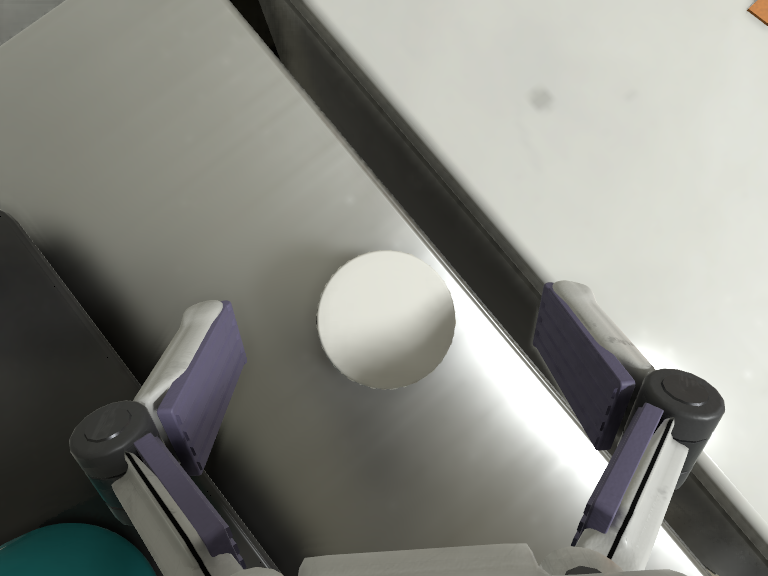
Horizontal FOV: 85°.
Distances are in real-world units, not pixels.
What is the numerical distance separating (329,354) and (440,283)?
0.157 feet

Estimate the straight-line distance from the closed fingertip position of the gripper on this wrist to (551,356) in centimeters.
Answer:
5.1

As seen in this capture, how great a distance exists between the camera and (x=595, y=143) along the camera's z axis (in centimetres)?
22.2

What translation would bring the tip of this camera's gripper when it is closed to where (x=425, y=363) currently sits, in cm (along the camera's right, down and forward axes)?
(1.3, 1.7, 1.4)

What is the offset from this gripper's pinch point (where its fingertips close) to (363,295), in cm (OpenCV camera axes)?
(-0.9, -0.8, 1.6)

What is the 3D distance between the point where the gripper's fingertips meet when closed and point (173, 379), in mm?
64

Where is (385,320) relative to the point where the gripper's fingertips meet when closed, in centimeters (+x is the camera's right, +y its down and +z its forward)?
(-0.1, 0.1, 1.6)

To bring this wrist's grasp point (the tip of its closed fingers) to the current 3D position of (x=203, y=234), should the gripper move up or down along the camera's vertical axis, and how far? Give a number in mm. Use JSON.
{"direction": "up", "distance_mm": 38}

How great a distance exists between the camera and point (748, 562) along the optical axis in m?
0.242

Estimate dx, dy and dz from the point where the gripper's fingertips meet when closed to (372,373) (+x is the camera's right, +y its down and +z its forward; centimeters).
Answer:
(-0.6, 2.0, 1.4)

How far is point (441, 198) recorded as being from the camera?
0.851 ft

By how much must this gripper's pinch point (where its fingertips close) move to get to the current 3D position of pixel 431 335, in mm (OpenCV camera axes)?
(15, 7, 15)

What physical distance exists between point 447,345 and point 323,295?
0.049 meters

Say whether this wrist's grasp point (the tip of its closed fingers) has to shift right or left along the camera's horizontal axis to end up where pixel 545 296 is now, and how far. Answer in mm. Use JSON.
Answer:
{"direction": "right", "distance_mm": 48}

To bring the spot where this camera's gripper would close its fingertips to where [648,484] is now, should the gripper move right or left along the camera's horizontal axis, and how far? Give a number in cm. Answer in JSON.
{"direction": "right", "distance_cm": 4.5}

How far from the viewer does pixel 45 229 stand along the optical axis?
21.4cm

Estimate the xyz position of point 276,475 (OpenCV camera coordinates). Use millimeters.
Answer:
(-52, 91, 203)

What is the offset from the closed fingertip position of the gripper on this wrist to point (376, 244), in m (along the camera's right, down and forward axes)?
(-0.006, -0.033, 0.079)

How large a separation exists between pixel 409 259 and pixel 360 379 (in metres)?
0.047

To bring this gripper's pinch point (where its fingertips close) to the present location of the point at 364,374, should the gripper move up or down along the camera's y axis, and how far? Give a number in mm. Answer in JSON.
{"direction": "down", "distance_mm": 20}
